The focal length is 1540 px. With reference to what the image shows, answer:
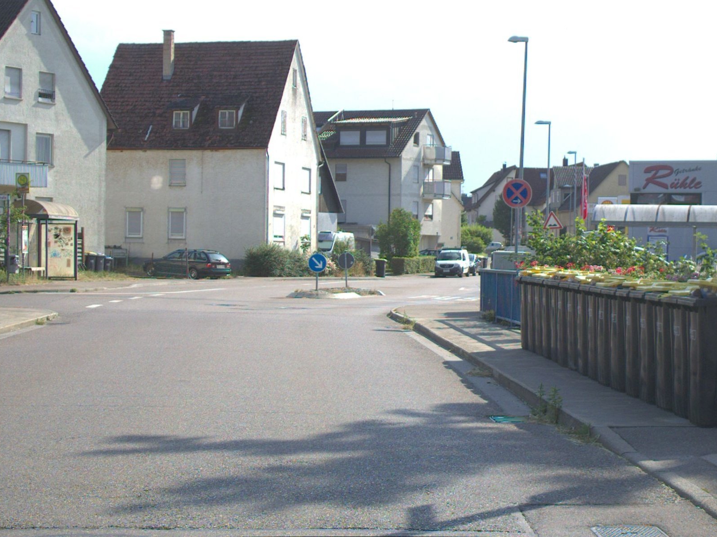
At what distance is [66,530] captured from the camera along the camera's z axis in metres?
8.30

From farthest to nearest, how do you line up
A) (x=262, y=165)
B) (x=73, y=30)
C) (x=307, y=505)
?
1. (x=262, y=165)
2. (x=73, y=30)
3. (x=307, y=505)

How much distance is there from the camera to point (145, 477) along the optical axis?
9989 millimetres

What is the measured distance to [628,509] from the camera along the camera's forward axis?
9195mm

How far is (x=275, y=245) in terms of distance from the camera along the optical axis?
256ft

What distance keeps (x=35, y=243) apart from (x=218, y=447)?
37872 millimetres

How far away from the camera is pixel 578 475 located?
10.4m

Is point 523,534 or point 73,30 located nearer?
point 523,534

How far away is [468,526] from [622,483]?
6.28 feet

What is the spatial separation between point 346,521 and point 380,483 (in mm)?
1295

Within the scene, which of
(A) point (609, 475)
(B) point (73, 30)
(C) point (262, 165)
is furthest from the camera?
(C) point (262, 165)

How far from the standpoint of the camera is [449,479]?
10.1 m

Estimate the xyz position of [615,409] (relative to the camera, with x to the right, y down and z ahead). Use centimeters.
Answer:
(231, 126, 1379)

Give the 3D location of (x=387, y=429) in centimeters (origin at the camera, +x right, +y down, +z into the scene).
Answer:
(24, 135, 1292)

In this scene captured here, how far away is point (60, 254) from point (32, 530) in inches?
1840

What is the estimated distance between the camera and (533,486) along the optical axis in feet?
32.7

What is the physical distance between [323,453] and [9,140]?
53884mm

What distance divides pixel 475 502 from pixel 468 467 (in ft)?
4.36

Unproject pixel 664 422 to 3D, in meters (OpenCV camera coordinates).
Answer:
(2.54, 1.27, 12.80)

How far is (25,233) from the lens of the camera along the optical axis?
154 ft

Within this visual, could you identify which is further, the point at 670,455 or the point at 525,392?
the point at 525,392

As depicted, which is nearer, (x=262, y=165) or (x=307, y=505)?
(x=307, y=505)

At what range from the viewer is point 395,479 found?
33.0 ft
